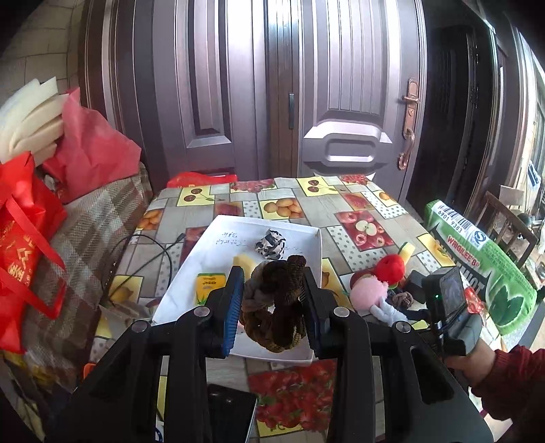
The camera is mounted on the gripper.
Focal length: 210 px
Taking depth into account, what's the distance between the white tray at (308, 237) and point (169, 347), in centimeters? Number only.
43.1

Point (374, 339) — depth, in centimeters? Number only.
6.4

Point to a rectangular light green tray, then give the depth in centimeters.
Not in view.

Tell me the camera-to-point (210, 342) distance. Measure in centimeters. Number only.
6.6

